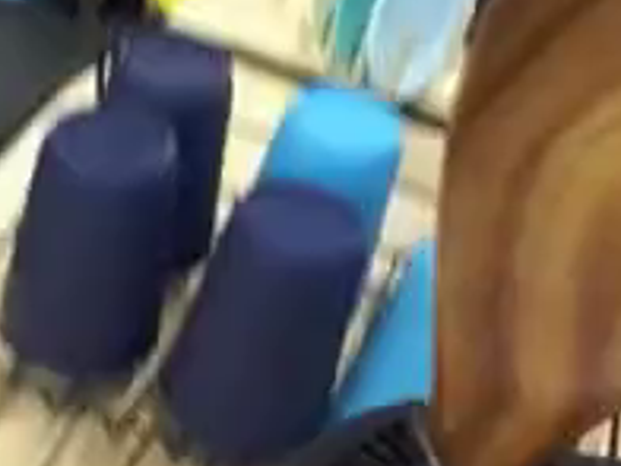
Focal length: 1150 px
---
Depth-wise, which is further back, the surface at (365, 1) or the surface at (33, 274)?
surface at (365, 1)
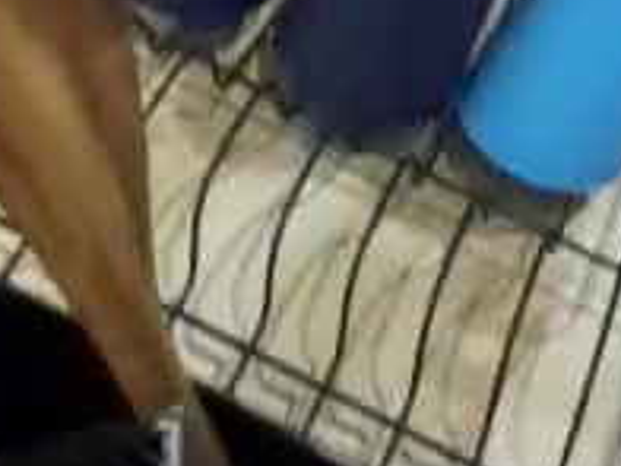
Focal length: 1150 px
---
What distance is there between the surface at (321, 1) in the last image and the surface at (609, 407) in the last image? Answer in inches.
7.0
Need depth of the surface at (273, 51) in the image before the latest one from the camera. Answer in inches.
31.3
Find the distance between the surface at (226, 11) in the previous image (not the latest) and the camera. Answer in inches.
32.3
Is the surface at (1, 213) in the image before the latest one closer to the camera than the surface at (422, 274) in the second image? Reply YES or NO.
NO
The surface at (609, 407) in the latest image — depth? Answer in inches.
16.8
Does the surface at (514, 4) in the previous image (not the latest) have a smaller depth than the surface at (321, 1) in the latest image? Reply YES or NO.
YES
